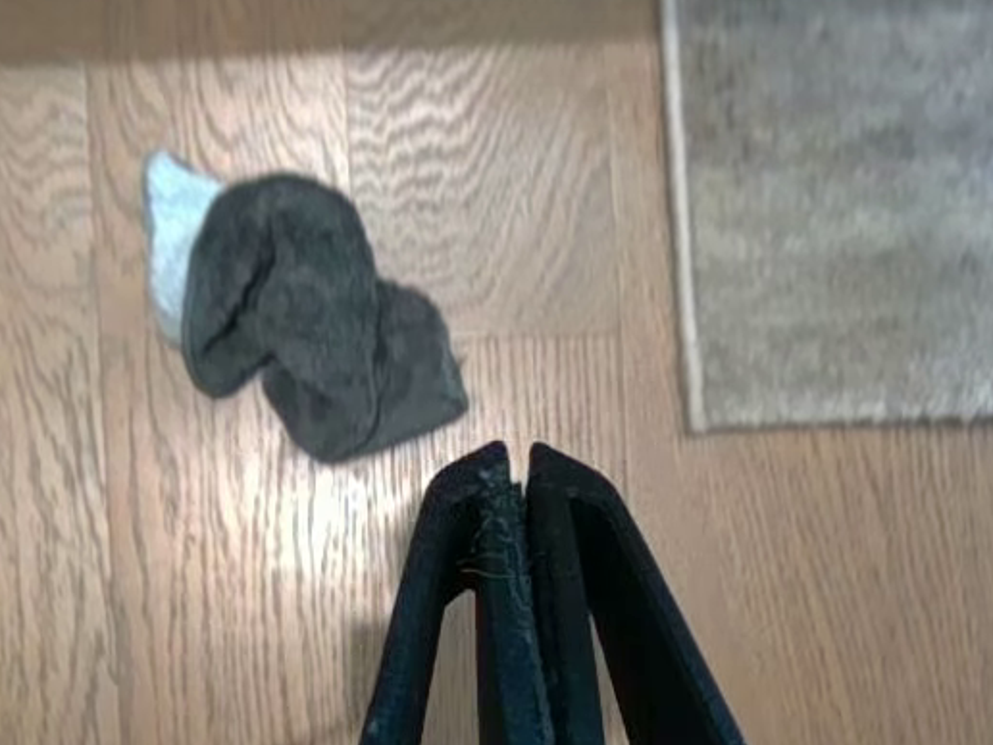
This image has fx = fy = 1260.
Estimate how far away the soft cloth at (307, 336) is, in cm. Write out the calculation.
Physical size ≈ 13.6 cm
Edge pixels: (208, 214), (395, 444)
Apparent size = √((395 - 208)² + (444 - 214)²) = 296 px
Distance = focal length · physical size / apparent size = 1260 · 13.6 / 296 = 57.9 cm
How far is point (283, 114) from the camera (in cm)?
61.0
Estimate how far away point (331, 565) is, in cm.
61.8
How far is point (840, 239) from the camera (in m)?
0.603
